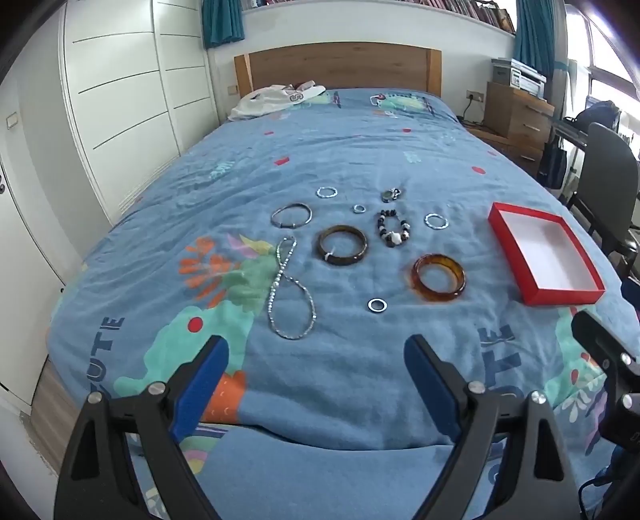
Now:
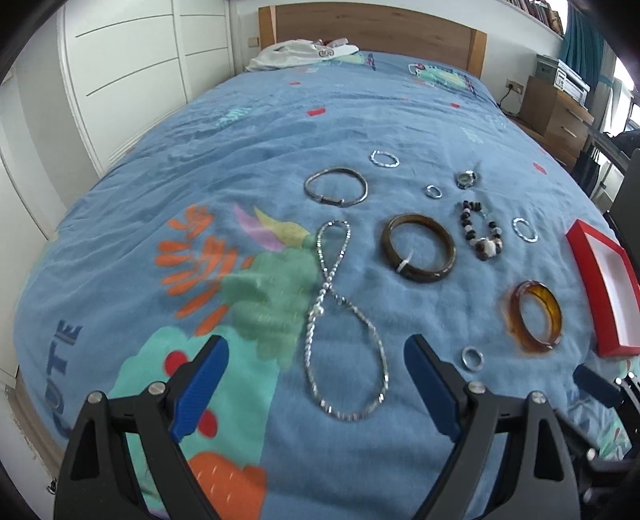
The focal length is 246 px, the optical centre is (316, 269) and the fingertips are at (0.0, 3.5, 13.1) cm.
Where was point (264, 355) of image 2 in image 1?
[246, 310]
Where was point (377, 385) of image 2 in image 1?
[309, 320]
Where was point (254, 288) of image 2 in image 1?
[240, 277]
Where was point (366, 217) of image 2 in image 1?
[307, 232]
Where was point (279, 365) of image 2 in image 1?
[254, 313]
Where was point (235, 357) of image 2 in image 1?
[230, 314]
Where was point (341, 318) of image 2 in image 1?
[289, 287]
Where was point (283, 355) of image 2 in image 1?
[256, 309]
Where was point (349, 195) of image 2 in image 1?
[298, 220]
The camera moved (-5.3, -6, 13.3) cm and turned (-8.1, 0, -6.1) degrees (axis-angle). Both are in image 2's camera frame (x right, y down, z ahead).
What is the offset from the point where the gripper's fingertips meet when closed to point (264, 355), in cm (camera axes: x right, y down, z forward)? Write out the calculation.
In image 1: (246, 310)
Lens distortion: small
Without the rotation = (246, 310) rotated by (8.1, 0, 6.1) degrees = (245, 267)
Shift in y = 267 - 355 = -88 px
Pixels from centre = 267 - 269 = -2 px
Depth = (focal length · move down - pixels from centre · move ahead) / shift = (246 · (-6) - (-2) · 13.3) / (-88) = (-1476 - (-26.6)) / (-88) = -1449.4 / (-88) = 16.5 cm
Right of the camera ≈ -3.7 cm
Down from the camera ≈ 6.2 cm
Offset = (right, down, depth) - fingertips = (-3.7, 6.2, 16.5) - (0.0, 3.5, 13.1) = (-3.7, 2.7, 3.4) cm
Between the fingers? no
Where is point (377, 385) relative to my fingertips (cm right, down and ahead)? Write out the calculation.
In image 1: (309, 320)
Lens distortion: too large to triangulate
Estimated depth ≈ 14.7 cm
Right of the camera ≈ 4.0 cm
Down from the camera ≈ 7.8 cm
Offset = (right, down, depth) - fingertips = (4.0, 7.8, 14.7) - (0.0, 3.5, 13.1) = (4.0, 4.3, 1.6) cm
Between the fingers? no
